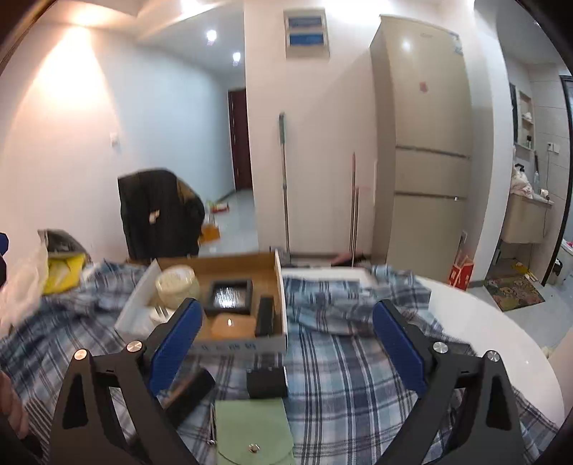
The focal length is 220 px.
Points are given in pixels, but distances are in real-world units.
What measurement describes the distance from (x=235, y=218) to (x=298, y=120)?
1.853m

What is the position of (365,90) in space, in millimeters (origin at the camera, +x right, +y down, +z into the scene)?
(574, -1065, 1236)

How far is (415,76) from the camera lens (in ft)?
2.483

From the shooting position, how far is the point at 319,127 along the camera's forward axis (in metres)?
1.419

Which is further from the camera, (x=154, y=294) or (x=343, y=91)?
(x=343, y=91)

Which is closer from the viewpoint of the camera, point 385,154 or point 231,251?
point 385,154

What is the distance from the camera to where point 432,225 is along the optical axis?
108.4 centimetres

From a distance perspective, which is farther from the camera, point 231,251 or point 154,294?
point 231,251

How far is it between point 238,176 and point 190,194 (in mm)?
3148

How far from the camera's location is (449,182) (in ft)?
3.142

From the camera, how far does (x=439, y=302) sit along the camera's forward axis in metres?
0.299

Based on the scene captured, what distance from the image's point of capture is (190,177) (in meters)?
2.849

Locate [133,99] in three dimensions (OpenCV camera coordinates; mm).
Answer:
(-1565, -1438, 1514)

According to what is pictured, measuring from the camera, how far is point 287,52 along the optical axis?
1194 mm

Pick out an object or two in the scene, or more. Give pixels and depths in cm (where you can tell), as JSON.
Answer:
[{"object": "small black box", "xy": [267, 383], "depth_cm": 18.3}, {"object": "cardboard tray", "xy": [240, 345], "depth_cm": 23.3}, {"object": "cardboard box", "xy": [276, 283]}]

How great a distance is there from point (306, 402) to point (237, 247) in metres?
2.050

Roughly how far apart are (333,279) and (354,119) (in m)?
1.394

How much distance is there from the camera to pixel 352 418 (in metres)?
0.159
